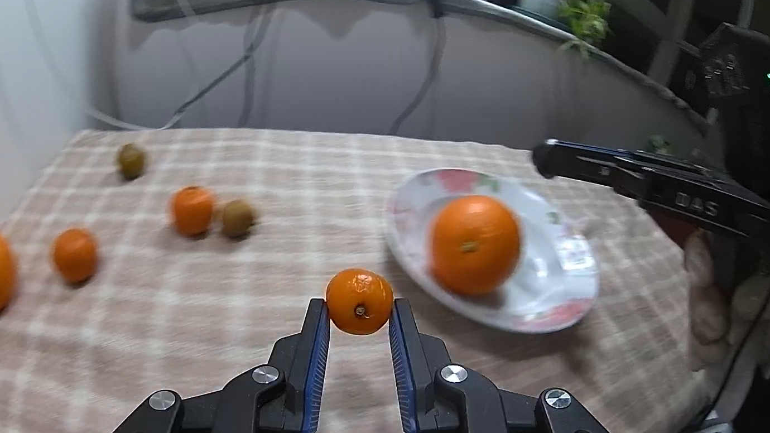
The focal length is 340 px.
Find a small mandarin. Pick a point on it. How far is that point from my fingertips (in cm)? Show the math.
Where the fingertips would meet: pixel (357, 309), depth: about 13.1 cm
Small mandarin: pixel (359, 301), depth: about 11.1 cm
Ahead = object depth - fingertip depth = 11.1 - 13.1 = -2.0 cm
Right of the fingertips: about 0.1 cm
Down from the fingertips: about -0.8 cm
Distance = sqrt(ahead^2 + right^2 + down^2) = sqrt((-2.0)^2 + 0.1^2 + (-0.8)^2) = 2.2 cm
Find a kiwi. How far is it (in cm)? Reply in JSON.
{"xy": [238, 219], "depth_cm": 23.6}
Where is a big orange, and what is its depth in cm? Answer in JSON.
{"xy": [475, 244], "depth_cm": 18.4}
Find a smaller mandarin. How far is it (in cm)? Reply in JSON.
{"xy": [75, 255], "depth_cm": 17.0}
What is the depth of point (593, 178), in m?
0.15
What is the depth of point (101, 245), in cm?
20.9
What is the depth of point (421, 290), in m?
0.23
